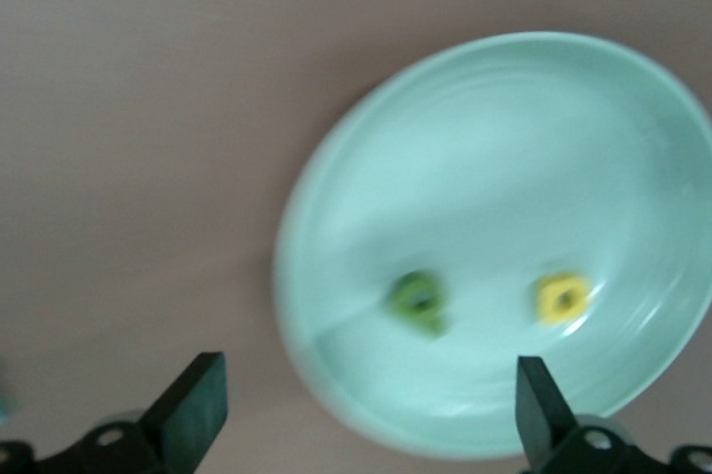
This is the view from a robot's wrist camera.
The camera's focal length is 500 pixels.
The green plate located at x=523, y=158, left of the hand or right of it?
Right for the green plate located at x=523, y=158.
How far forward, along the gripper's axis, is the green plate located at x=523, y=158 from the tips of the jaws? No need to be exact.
Approximately 6 centimeters.
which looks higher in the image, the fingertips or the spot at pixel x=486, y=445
The fingertips are higher in the image.
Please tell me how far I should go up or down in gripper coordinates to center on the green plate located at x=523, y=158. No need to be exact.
You'd move 7 centimeters up.
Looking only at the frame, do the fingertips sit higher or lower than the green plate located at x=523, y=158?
The fingertips are lower in the frame.
